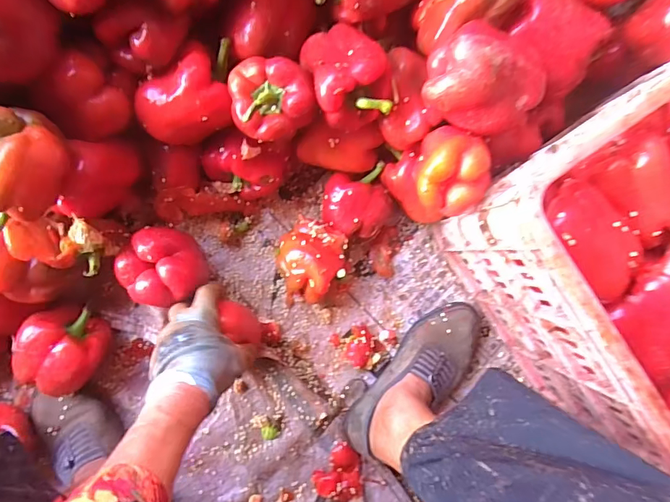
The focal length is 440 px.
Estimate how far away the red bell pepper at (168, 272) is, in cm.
53.5
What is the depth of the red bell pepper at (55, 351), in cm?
54.5
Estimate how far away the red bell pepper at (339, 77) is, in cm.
47.2
